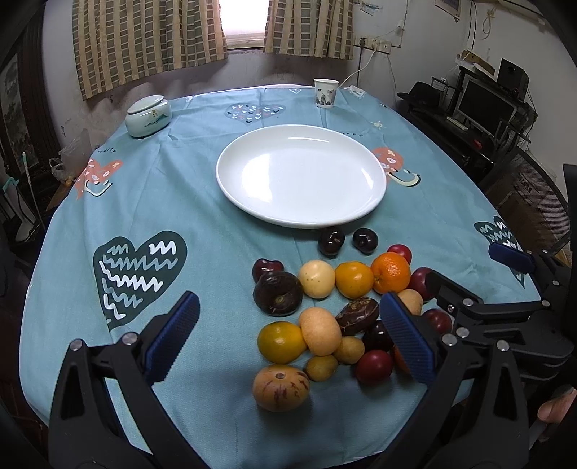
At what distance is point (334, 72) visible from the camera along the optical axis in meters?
1.032

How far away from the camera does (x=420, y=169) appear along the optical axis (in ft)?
1.239

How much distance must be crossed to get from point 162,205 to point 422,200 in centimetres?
41.8

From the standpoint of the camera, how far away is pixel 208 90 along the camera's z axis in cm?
99.2

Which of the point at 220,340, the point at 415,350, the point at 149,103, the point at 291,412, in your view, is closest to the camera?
the point at 415,350

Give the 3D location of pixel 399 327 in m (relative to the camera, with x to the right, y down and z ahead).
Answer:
(0.051, 0.045, 0.085)

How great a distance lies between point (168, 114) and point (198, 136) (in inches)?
6.17

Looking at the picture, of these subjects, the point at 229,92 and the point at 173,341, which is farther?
the point at 229,92

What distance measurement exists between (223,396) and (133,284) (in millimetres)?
164

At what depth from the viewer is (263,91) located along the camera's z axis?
0.631 meters

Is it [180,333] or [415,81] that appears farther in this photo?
[415,81]

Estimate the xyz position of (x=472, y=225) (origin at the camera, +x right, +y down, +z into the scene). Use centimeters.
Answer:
(32.5, -0.6, 29.1)

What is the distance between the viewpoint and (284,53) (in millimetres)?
845

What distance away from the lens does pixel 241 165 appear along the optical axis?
1.121 ft

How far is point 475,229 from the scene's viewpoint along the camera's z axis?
0.280m

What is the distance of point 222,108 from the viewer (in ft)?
1.775

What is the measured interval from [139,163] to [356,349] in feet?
1.568

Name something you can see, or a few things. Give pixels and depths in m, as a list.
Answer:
- striped melon-like fruit (280, 388): 0.129 m
- white empty plate (301, 175): 0.340 m
- pale lidded ceramic jar (148, 115): 0.416 m
- paper cup (325, 93): 0.534 m
